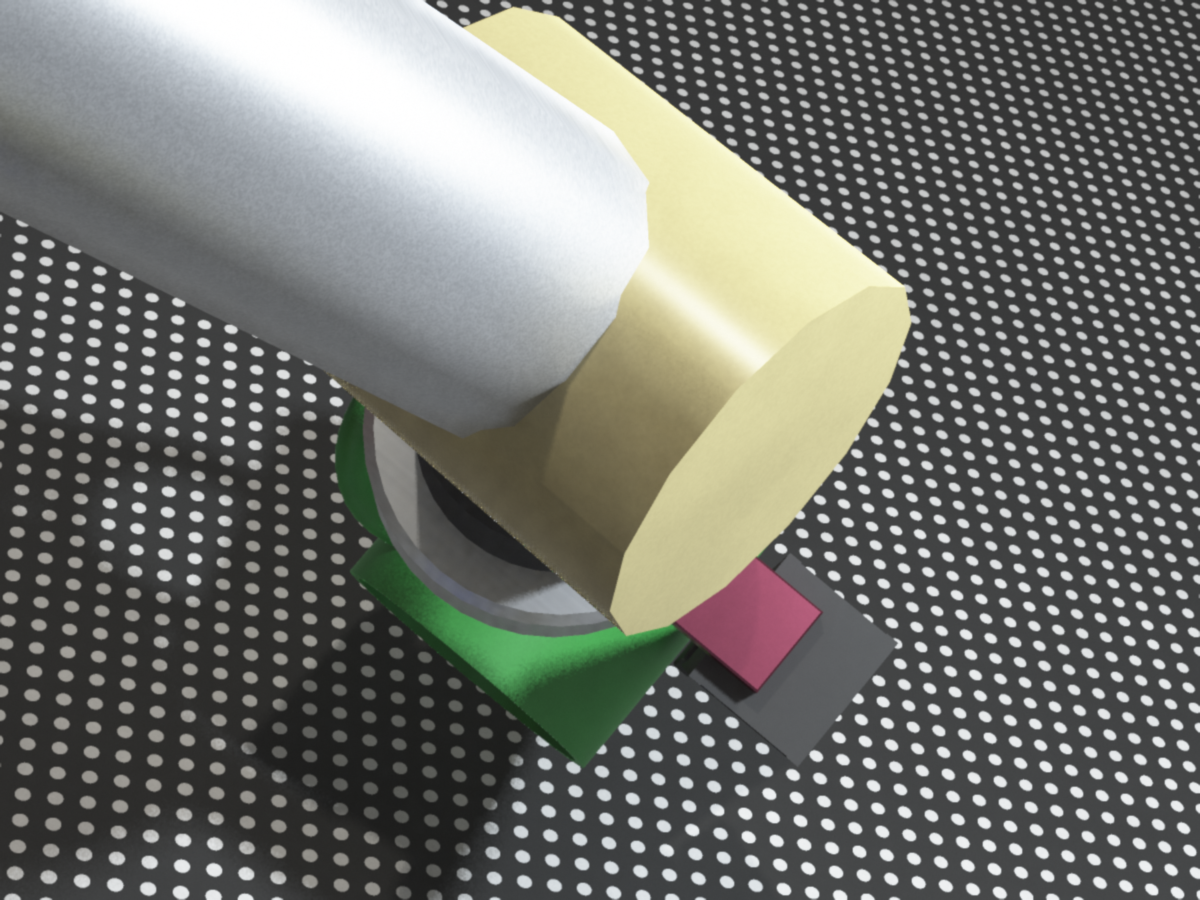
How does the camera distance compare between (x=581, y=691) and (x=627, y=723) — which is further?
(x=627, y=723)

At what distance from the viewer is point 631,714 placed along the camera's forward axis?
77.8 cm

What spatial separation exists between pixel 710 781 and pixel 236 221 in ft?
1.500

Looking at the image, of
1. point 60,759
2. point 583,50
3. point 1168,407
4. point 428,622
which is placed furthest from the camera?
point 1168,407

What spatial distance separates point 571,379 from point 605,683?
0.296 meters

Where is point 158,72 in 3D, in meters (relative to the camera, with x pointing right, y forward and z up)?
(-0.051, 0.313, 0.044)

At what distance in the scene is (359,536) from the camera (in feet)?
2.612

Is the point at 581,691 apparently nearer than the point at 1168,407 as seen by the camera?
Yes

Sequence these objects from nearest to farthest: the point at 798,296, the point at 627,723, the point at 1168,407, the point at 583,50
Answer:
the point at 798,296, the point at 583,50, the point at 627,723, the point at 1168,407

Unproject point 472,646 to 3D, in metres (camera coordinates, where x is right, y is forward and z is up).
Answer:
(-0.031, 0.659, -0.048)

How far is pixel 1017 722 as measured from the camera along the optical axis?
0.823m

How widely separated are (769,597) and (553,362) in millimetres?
209

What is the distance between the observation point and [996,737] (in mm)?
816

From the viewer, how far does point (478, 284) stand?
0.364m

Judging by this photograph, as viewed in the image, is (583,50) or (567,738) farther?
(567,738)

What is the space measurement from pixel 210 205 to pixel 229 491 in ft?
1.538

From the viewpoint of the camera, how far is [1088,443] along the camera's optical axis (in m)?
0.932

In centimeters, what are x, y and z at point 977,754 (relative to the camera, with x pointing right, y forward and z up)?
(11.2, 80.8, -9.0)

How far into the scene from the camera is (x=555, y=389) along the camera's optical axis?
386 millimetres

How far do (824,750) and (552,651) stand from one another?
15.4 centimetres

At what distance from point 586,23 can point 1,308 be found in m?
0.294

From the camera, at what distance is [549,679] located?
0.664 metres

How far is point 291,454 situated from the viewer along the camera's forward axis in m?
0.812
